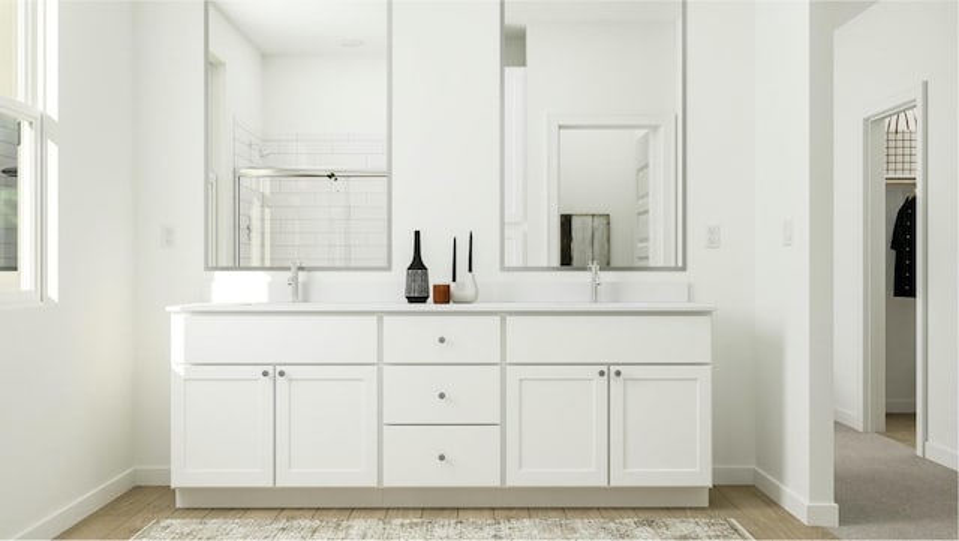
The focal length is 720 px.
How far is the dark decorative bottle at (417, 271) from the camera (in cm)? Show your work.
Opposite edges: (417, 229), (417, 303)
True span ≈ 32.4 cm
Span in the image = 303 - 229 = 74 px
Depth = focal length · true span / span in the image = 720 · 32.4 / 74 = 315.2 cm
